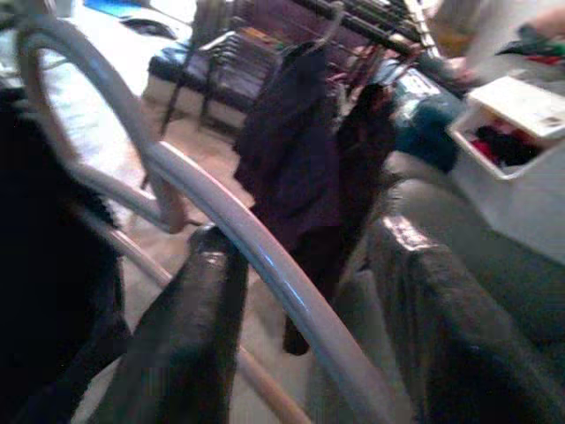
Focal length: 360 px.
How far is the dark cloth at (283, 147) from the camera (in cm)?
55.4
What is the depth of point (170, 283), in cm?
7.1
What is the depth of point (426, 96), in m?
0.951
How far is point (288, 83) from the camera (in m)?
0.536
